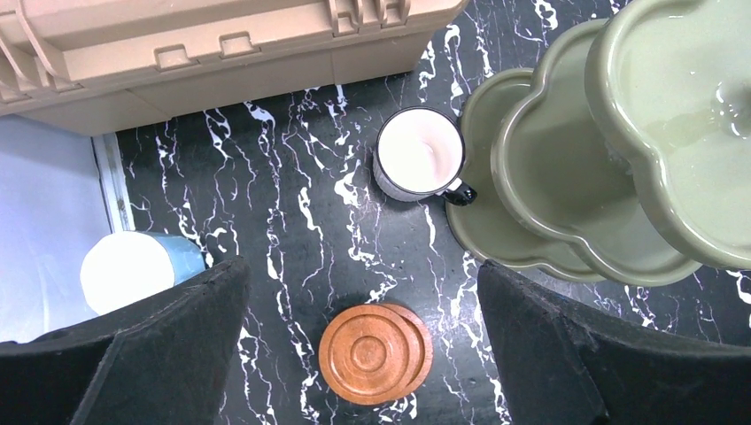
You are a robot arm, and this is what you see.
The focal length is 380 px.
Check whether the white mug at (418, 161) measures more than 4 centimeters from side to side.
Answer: Yes.
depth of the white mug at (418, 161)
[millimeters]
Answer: 376 millimeters.
